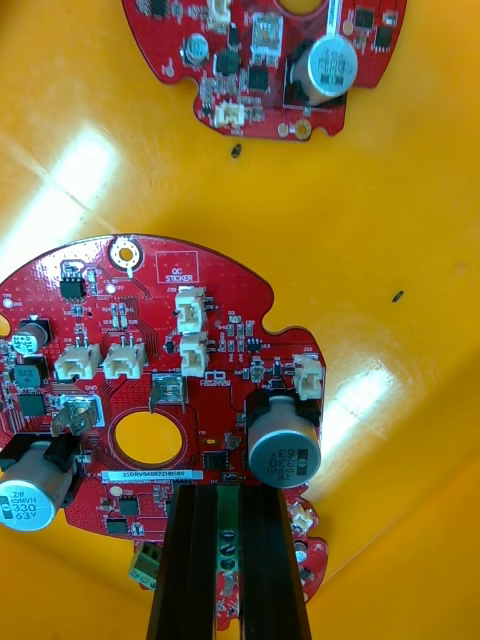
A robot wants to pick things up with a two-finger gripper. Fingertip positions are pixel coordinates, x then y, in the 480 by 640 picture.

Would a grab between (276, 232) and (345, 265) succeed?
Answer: No

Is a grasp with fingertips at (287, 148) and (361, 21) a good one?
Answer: Yes

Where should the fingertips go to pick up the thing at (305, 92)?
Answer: [[283, 16], [341, 133]]

